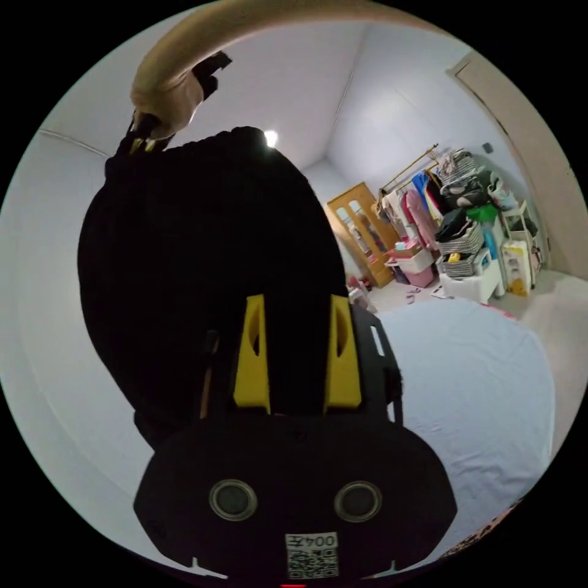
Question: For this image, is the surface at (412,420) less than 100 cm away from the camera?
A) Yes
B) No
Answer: A) Yes

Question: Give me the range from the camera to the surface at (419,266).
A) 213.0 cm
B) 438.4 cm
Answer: A) 213.0 cm

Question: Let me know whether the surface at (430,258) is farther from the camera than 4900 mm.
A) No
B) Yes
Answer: A) No

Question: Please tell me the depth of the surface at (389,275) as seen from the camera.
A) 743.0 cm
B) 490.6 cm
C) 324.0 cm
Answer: C) 324.0 cm

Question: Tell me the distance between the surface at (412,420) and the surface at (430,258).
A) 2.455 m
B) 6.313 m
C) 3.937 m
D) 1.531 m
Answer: A) 2.455 m

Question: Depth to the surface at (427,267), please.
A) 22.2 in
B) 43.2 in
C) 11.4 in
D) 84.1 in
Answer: D) 84.1 in

